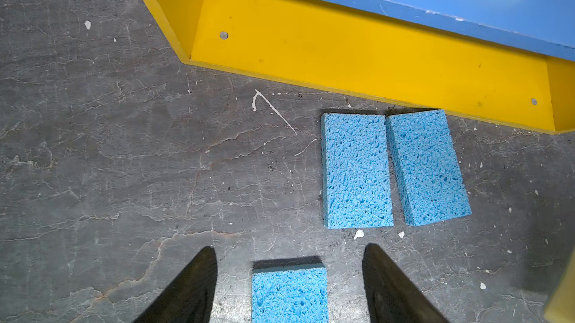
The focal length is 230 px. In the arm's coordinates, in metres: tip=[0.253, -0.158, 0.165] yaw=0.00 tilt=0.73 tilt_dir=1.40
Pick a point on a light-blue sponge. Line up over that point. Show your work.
Light-blue sponge: pixel (289, 315)
Going straight down, the gripper lands at: (267, 222)
Gap right in the picture ≈ 0.023 m
Gap up in the picture ≈ -0.078 m
Picture right, in the arm's axes = (cos(yaw), sin(yaw)) = (cos(0.00), sin(0.00)) = (1.000, 0.000)
Picture up, in the arm's axes = (-sin(yaw), cos(yaw)) = (0.000, 1.000)
Move = gap right * picture right + gap up * picture up = 0.023 * (1.000, 0.000) + (-0.078) * (0.000, 1.000) = (0.023, -0.078) m
Target = tip + move = (0.253, -0.158) + (0.023, -0.078) = (0.276, -0.236) m
Length of the move = sqrt(0.023^2 + (-0.078)^2) = 0.081 m
Already lined up (within 0.02 m)? 0.081 >= 0.02, so no
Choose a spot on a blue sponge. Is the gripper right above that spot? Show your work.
Blue sponge: pixel (424, 156)
Going straight down, the gripper lands at: (267, 222)
Gap right in the picture ≈ 0.183 m
Gap up in the picture ≈ 0.066 m
Picture right, in the arm's axes = (cos(yaw), sin(yaw)) = (cos(0.00), sin(0.00)) = (1.000, 0.000)
Picture up, in the arm's axes = (-sin(yaw), cos(yaw)) = (0.000, 1.000)
Move = gap right * picture right + gap up * picture up = 0.183 * (1.000, 0.000) + 0.066 * (0.000, 1.000) = (0.183, 0.066) m
Target = tip + move = (0.253, -0.158) + (0.183, 0.066) = (0.436, -0.092) m
Length of the move = sqrt(0.183^2 + 0.066^2) = 0.195 m
Lined up (within 0.02 m)? 0.195 >= 0.02, so no
